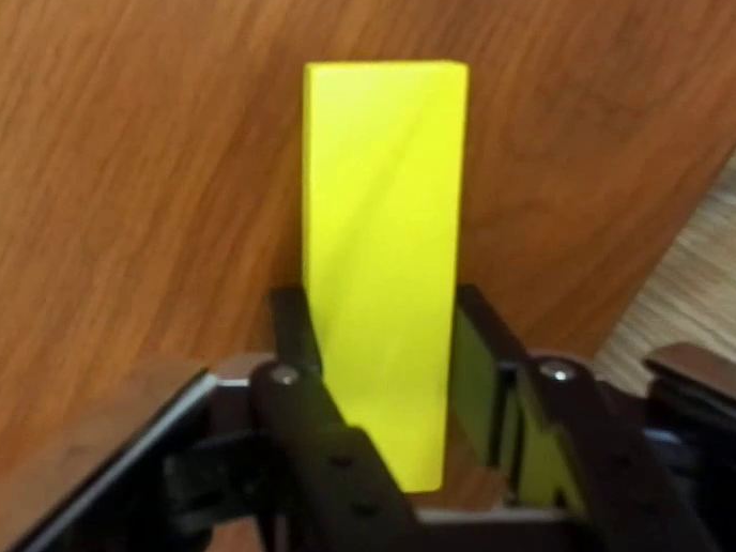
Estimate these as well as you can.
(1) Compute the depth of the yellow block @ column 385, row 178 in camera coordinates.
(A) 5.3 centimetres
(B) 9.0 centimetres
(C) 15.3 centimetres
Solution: C
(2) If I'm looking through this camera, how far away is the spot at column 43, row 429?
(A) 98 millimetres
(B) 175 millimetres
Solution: B
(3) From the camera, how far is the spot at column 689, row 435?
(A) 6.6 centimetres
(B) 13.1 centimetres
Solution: B
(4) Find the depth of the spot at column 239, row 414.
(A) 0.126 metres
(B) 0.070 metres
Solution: A
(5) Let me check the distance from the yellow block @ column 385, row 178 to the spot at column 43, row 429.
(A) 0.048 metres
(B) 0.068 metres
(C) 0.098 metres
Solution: C
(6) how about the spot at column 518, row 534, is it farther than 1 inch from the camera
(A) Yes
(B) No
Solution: A
